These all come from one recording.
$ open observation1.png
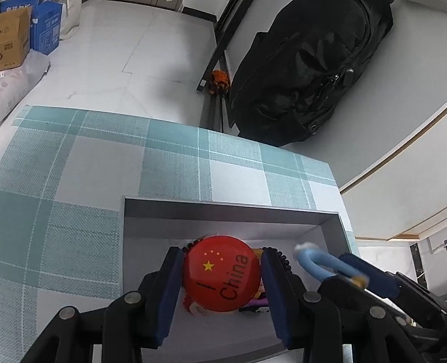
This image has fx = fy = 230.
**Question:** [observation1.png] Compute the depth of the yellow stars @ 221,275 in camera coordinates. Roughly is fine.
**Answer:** 11 centimetres

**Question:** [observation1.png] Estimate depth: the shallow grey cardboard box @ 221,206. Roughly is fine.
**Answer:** 14 centimetres

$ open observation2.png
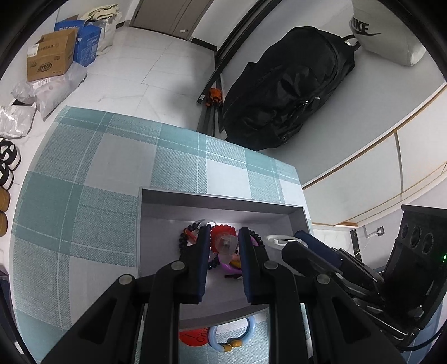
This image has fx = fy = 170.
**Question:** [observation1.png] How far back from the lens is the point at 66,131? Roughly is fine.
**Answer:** 18 centimetres

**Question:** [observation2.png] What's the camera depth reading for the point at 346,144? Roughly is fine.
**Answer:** 32 centimetres

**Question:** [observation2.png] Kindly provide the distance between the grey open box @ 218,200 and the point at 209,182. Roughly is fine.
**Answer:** 8 centimetres

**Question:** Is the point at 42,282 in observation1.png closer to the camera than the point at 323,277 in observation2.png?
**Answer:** no

